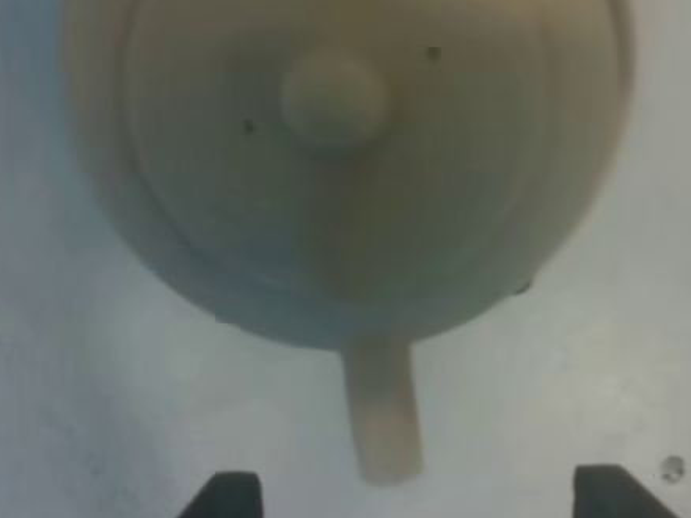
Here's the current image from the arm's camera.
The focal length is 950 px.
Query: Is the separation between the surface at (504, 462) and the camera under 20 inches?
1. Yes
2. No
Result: 1. Yes
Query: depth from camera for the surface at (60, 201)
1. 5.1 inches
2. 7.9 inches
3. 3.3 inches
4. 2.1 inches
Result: 2. 7.9 inches
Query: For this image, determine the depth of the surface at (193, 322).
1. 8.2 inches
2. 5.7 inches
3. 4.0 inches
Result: 1. 8.2 inches
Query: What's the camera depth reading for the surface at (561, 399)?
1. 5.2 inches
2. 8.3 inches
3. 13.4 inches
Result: 2. 8.3 inches
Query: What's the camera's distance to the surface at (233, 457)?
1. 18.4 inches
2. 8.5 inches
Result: 2. 8.5 inches
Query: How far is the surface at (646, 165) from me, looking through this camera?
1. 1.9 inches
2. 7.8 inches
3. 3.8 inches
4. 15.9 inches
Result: 2. 7.8 inches
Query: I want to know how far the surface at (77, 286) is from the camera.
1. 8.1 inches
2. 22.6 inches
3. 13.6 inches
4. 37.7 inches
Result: 1. 8.1 inches
